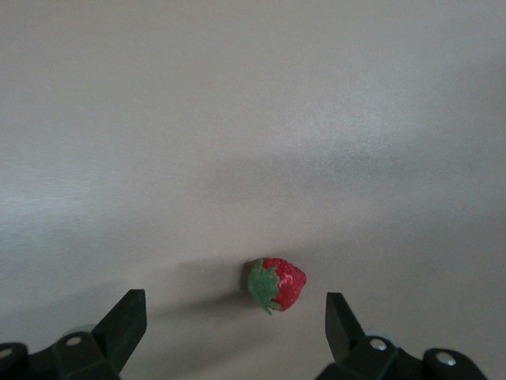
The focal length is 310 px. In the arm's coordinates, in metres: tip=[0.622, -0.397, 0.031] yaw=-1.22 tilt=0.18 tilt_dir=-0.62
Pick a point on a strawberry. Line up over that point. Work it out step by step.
Strawberry: at (277, 281)
Spot straight below the gripper: (232, 290)
Gap right in the image: about 0.025 m
Gap up in the image: about 0.010 m
Image right, in the arm's axes = (cos(yaw), sin(yaw)) = (cos(-1.22), sin(-1.22)) = (0.344, -0.939)
Image up, in the arm's axes = (-sin(yaw), cos(yaw)) = (0.939, 0.344)
Move = gap right * image right + gap up * image up = 0.025 * (0.344, -0.939) + 0.010 * (0.939, 0.344) = (0.018, -0.020) m
New position = tip + move = (0.622, -0.397) + (0.018, -0.020) = (0.640, -0.417) m
Distance to move = sqrt(0.018^2 + (-0.020)^2) = 0.027 m
Lined up to begin with (within 0.02 m)? 0.027 >= 0.02, so no
